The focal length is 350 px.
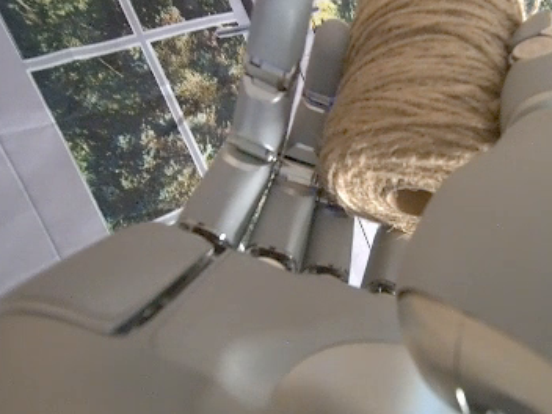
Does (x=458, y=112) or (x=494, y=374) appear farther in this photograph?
(x=458, y=112)

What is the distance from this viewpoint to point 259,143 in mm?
104

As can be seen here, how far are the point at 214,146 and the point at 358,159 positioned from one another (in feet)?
1.36

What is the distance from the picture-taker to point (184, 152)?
483mm

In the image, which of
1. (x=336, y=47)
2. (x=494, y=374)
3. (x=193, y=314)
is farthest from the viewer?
(x=336, y=47)

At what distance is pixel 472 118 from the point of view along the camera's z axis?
0.246ft

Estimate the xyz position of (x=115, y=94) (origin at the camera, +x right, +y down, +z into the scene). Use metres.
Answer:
(-0.180, -0.124, 0.473)

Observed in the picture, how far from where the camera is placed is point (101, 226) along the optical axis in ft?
1.53

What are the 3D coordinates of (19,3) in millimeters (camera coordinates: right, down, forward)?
(-264, -204, 457)

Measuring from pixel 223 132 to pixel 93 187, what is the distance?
15.2cm

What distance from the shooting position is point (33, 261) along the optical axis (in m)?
0.45

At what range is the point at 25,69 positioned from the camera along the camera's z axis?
45.8cm

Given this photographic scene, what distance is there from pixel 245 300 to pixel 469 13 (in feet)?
0.28

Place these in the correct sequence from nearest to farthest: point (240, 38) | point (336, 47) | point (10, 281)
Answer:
point (336, 47) < point (10, 281) < point (240, 38)

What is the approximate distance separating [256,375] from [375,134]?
0.182 ft

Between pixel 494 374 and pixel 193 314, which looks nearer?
pixel 494 374

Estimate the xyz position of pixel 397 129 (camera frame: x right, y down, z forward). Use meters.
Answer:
(0.030, -0.018, 0.081)

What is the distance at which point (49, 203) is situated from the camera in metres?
0.46

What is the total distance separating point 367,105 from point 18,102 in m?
0.47

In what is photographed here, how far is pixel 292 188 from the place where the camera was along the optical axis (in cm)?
11.5

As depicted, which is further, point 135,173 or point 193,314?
point 135,173

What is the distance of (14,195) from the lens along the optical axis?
1.486 feet
